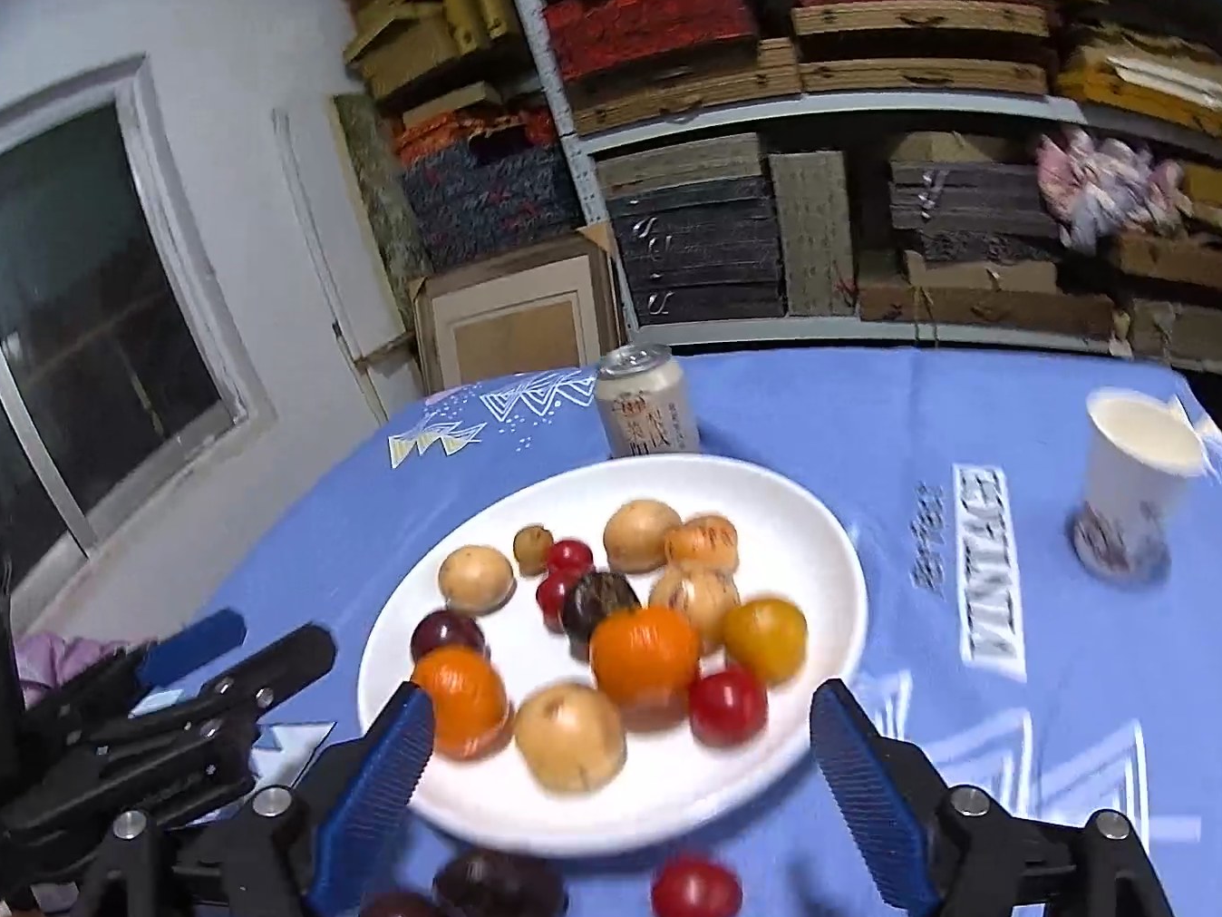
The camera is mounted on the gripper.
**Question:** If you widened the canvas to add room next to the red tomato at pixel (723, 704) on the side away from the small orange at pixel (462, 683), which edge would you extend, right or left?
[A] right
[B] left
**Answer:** A

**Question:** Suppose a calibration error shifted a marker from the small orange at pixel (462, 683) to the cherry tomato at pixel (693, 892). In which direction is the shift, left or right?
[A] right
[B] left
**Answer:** A

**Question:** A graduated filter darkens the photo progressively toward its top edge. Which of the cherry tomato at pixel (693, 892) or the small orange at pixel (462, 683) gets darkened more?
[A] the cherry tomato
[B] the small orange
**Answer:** B

